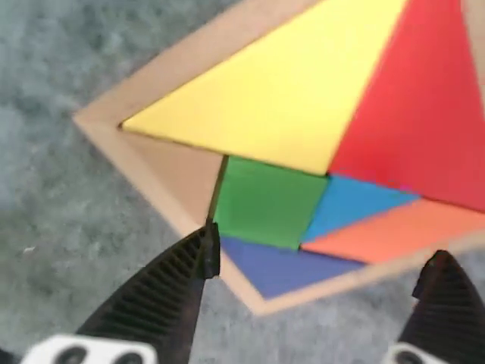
With the photo rotated by two full turns, is the green square to the right or left of the big red triangle at (414, 136)?
left
Excluding the object nearer the left edge of the view, which one remains, the big red triangle at (414, 136) or the green square?
the big red triangle
If detections are sorted by top-left-origin y in descending order, which comes first, the big red triangle at (414, 136) or the green square?
the green square
